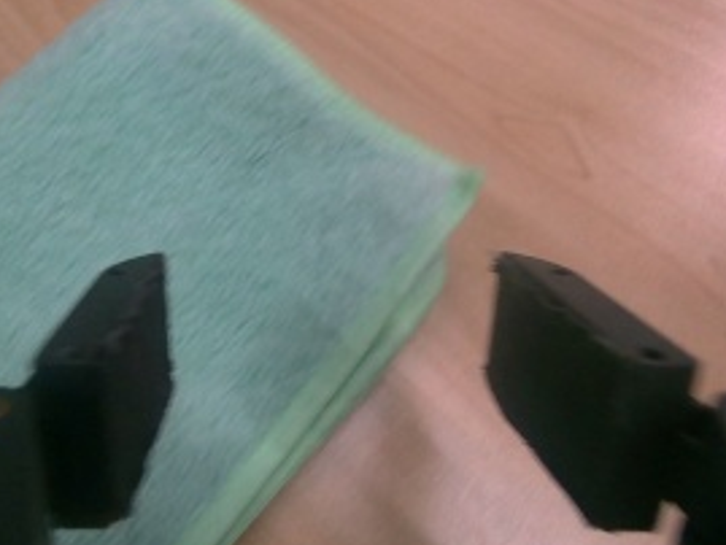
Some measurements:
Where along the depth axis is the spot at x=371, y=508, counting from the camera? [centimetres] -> The spot at x=371, y=508 sits about 13.2 centimetres away.
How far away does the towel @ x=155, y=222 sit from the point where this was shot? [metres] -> The depth is 0.148 metres.
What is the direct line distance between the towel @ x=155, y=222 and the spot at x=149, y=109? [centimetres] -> I'd say 3.6 centimetres.
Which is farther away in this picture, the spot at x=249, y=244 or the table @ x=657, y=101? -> Farther: the table @ x=657, y=101
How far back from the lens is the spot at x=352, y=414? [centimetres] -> Roughly 14.0 centimetres.
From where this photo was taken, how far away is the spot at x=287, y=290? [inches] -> The spot at x=287, y=290 sits about 5.7 inches away.
